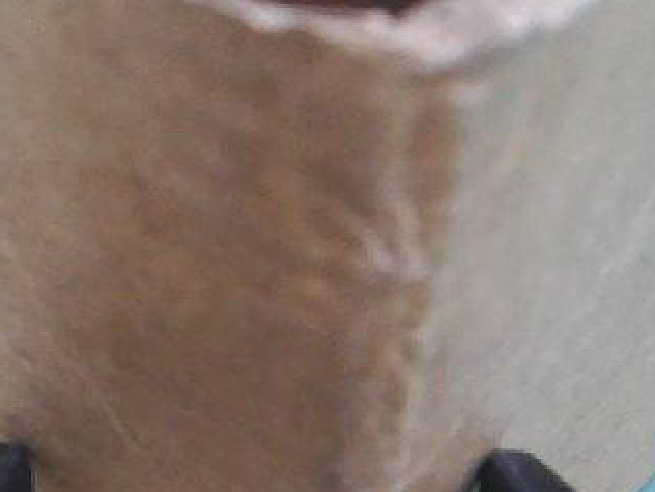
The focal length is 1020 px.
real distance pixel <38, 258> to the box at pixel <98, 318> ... 0.008 metres.
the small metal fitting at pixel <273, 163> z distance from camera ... Not in this picture.
